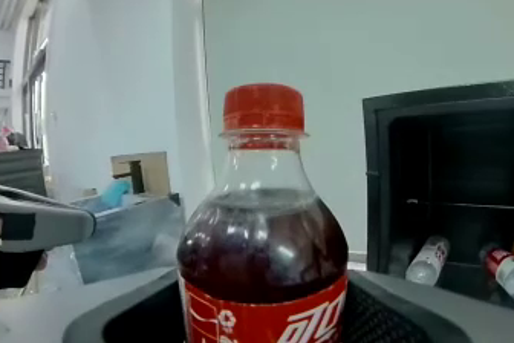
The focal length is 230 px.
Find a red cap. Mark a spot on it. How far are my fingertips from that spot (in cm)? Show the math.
Where the fingertips would meet: pixel (248, 264), depth ≈ 10.7 cm
Red cap: pixel (251, 106), depth ≈ 8.5 cm
Forward = object depth - fingertip depth = 8.5 - 10.7 = -2.2 cm
Right of the fingertips ≈ 0.3 cm
Down from the fingertips ≈ -7.1 cm
Distance = √(forward² + right² + down²) = √((-2.2)² + 0.3² + (-7.1)²) = 7.4 cm
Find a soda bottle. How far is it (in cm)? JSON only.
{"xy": [262, 256], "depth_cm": 6.9}
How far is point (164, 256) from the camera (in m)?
0.886
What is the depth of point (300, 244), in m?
0.074
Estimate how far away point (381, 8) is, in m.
0.789
